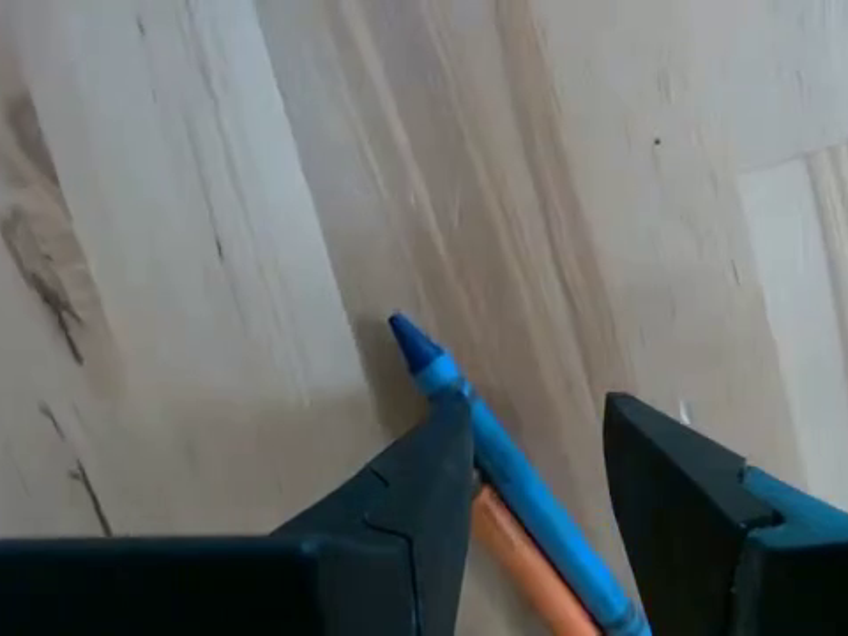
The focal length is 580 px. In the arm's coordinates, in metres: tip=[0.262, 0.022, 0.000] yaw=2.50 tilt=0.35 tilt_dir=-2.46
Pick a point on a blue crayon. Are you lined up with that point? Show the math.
Blue crayon: pixel (500, 461)
Going straight down, the gripper lands at: (537, 403)
Offset right in the picture ~ -0.008 m
Offset up in the picture ~ -0.011 m
Picture right, in the arm's axes = (cos(yaw), sin(yaw)) = (cos(2.50), sin(2.50)) = (-0.801, 0.598)
Picture up, in the arm's axes = (-sin(yaw), cos(yaw)) = (-0.598, -0.801)
Move = offset right * picture right + offset up * picture up = -0.008 * (-0.801, 0.598) + (-0.011) * (-0.598, -0.801) = (0.013, 0.004) m
Goal = tip + move = (0.262, 0.022) + (0.013, 0.004) = (0.275, 0.026) m
Length of the move = sqrt(0.013**2 + 0.004**2) = 0.014 m
Lined up (within 0.02 m)? 0.014 < 0.02, so yes
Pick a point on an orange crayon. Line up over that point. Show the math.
Orange crayon: pixel (525, 575)
Going straight down, the gripper lands at: (537, 403)
Offset right in the picture ~ -0.002 m
Offset up in the picture ~ -0.035 m
Picture right, in the arm's axes = (cos(yaw), sin(yaw)) = (cos(2.50), sin(2.50)) = (-0.801, 0.598)
Picture up, in the arm's axes = (-sin(yaw), cos(yaw)) = (-0.598, -0.801)
Move = offset right * picture right + offset up * picture up = -0.002 * (-0.801, 0.598) + (-0.035) * (-0.598, -0.801) = (0.023, 0.027) m
Goal = tip + move = (0.262, 0.022) + (0.023, 0.027) = (0.285, 0.049) m
Length of the move = sqrt(0.023**2 + 0.027**2) = 0.035 m
Lined up before moving (within 0.02 m)? 0.035 >= 0.02, so no
